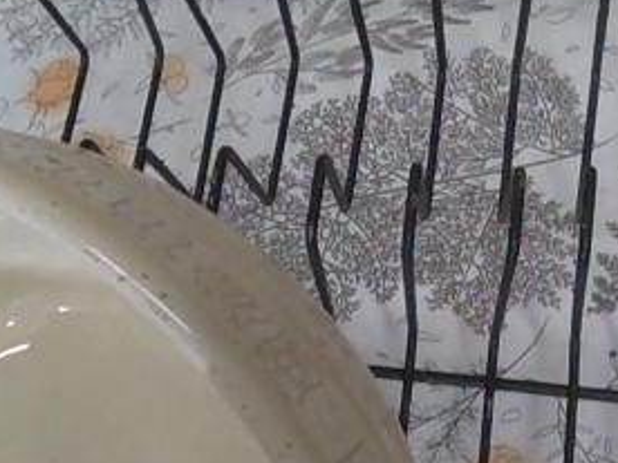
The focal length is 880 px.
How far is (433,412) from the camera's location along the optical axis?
0.946 feet

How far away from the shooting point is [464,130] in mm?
316

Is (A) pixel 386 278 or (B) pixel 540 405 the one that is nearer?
(B) pixel 540 405

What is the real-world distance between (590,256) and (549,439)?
0.210 ft

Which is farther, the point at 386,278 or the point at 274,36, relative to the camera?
the point at 274,36

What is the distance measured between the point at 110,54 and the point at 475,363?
18.4 cm

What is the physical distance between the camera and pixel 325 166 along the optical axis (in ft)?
1.046

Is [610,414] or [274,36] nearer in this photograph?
[610,414]

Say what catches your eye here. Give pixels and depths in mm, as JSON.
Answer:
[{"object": "bowl", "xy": [5, 426], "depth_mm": 128}]

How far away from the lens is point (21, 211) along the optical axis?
7.1 cm

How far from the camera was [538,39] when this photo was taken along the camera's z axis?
0.322 m

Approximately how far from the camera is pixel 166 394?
120 mm

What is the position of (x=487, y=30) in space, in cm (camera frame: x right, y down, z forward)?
(6.7, -7.5, 32.6)

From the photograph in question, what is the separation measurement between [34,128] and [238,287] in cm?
29.0

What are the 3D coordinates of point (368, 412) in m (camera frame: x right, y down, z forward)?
(0.006, 0.017, 0.081)

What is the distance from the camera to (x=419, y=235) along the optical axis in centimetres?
30.8

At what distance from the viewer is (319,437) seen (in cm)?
6.8
